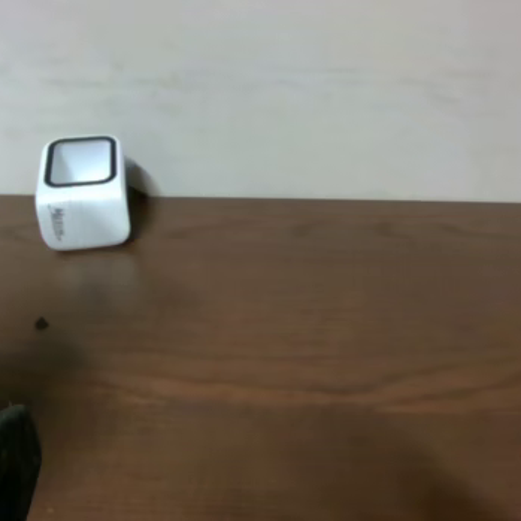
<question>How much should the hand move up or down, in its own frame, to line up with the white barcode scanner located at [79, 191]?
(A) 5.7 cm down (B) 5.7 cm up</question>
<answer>A</answer>
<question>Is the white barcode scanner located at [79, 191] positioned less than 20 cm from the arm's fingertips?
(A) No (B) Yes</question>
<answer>A</answer>
